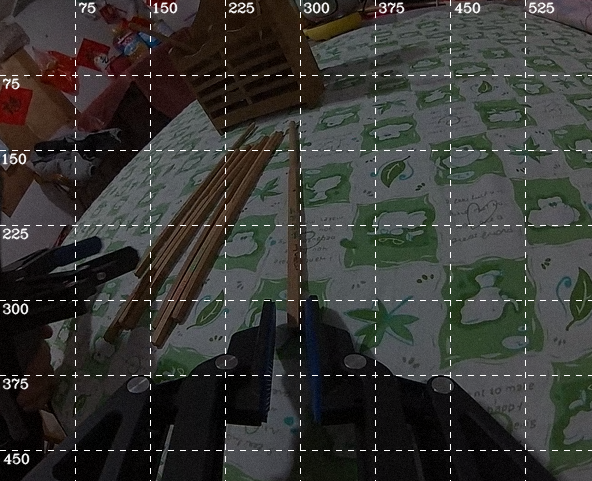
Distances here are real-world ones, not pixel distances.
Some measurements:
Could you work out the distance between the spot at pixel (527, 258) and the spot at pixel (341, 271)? approximately 89 mm
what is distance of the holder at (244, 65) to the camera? approximately 265 mm
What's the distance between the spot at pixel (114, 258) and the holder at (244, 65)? approximately 236 mm
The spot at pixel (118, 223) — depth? approximately 313 mm
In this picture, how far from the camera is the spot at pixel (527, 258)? approximately 93 mm
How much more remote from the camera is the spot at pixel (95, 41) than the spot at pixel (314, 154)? approximately 1525 mm
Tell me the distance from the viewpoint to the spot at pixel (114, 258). approximately 175 mm
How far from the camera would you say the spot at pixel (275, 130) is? approximately 278 mm
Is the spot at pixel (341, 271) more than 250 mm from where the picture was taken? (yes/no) no
